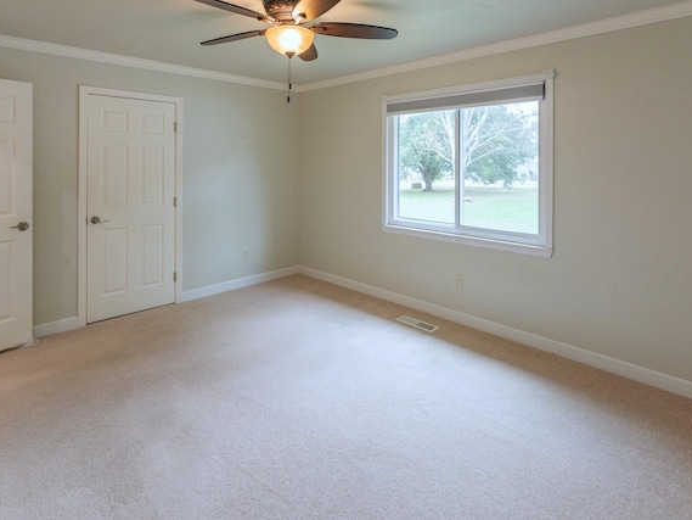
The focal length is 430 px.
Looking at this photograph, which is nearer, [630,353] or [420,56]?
[630,353]

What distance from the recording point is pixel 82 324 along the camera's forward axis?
3929 millimetres

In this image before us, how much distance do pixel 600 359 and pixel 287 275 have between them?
3738mm

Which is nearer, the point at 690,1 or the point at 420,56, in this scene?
the point at 690,1

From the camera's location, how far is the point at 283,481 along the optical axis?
76.3 inches

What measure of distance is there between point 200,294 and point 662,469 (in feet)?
13.9

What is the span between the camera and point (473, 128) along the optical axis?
3.80 metres

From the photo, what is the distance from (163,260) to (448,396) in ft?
10.5

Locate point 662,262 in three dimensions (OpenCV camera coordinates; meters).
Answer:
(2.06, 0.02, 2.71)

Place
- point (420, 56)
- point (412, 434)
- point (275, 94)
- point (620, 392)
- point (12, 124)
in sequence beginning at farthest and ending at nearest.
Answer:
1. point (275, 94)
2. point (420, 56)
3. point (12, 124)
4. point (620, 392)
5. point (412, 434)

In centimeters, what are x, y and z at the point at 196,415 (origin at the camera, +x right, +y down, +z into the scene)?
(-86, 90, 248)

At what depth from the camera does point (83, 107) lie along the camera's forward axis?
376 cm

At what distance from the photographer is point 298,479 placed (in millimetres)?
1954

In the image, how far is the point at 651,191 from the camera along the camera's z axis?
2725 mm

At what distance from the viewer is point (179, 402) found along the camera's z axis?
8.64 ft

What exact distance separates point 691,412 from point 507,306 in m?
1.40

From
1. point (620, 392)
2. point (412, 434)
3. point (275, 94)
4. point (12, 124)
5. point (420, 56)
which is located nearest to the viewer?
point (412, 434)

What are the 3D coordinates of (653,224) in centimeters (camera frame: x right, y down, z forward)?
(201, -23, 273)

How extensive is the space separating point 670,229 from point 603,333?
2.73ft

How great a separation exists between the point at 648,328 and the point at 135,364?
11.8ft

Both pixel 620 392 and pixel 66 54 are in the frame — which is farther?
pixel 66 54

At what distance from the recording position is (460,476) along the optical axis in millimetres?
1966

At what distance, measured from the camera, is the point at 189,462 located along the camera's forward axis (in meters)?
2.08
